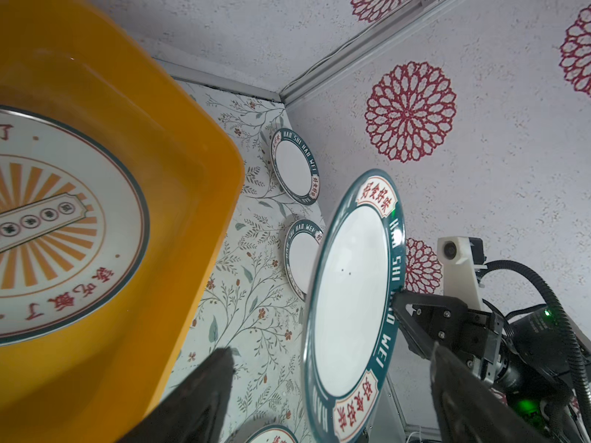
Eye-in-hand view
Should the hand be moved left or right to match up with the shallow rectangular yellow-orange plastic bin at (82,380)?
left

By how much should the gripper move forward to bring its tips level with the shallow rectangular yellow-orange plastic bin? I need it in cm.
roughly 8.4 cm

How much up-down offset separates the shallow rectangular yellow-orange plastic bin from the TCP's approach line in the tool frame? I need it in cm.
down: 14.1 cm

